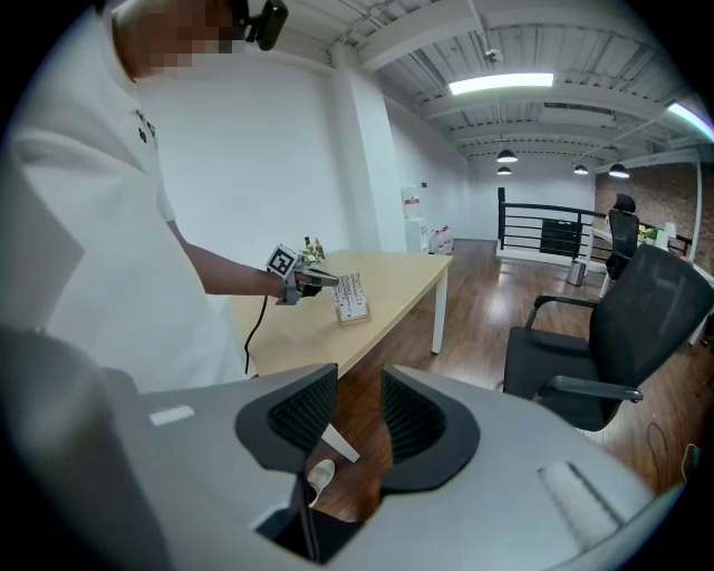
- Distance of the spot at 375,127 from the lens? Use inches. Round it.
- Somewhere near 50 inches.
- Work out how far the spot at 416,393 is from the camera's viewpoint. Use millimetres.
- 69 millimetres from the camera.
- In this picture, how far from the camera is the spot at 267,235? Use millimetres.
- Roughly 1063 millimetres.
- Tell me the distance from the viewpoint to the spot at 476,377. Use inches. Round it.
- About 35 inches from the camera.
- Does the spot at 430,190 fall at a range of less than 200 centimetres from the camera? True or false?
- false
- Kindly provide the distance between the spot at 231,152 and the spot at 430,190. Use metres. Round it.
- ~2.96 metres
